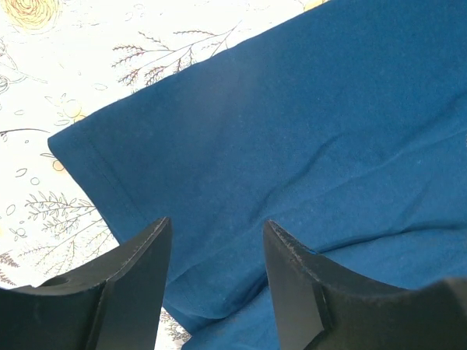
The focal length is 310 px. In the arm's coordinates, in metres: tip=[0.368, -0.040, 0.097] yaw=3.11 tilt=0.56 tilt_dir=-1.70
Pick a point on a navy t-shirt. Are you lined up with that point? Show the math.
Navy t-shirt: at (326, 127)
Where the gripper would land: (211, 182)
Error right in the image: about 0.079 m
Error up in the image: about 0.040 m
Image right, in the arm's axes = (cos(yaw), sin(yaw)) = (cos(3.11), sin(3.11)) = (-1.000, 0.032)
Image up, in the arm's axes = (-sin(yaw), cos(yaw)) = (-0.032, -1.000)
Move = error right * image right + error up * image up = 0.079 * (-1.000, 0.032) + 0.040 * (-0.032, -1.000) = (-0.080, -0.037) m
New position = tip + move = (0.368, -0.040) + (-0.080, -0.037) = (0.288, -0.077) m
Length of the move = sqrt((-0.080)^2 + (-0.037)^2) = 0.088 m
Lined up (within 0.02 m)? 0.088 >= 0.02, so no
